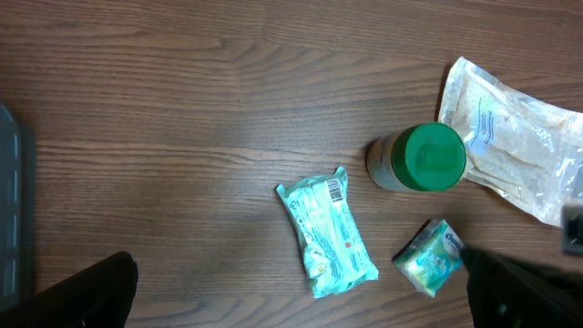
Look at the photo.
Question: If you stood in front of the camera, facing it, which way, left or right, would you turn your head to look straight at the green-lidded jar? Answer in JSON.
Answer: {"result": "left"}

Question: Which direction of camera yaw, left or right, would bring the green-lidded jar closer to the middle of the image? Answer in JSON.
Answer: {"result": "right"}

